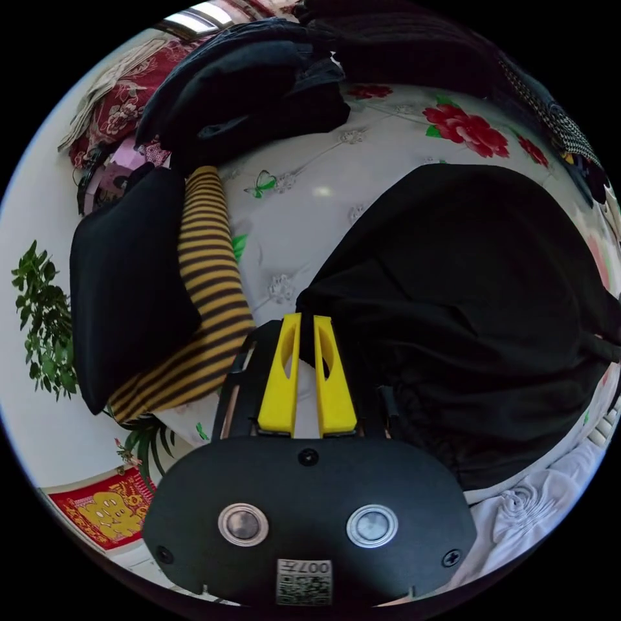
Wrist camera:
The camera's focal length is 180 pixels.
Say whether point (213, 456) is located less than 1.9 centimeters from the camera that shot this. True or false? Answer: false
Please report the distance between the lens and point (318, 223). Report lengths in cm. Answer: 19.9
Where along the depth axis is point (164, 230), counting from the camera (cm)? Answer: 12.6
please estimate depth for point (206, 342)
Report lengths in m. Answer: 0.174
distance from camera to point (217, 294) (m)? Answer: 0.179
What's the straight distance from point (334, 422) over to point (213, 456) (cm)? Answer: 4.5
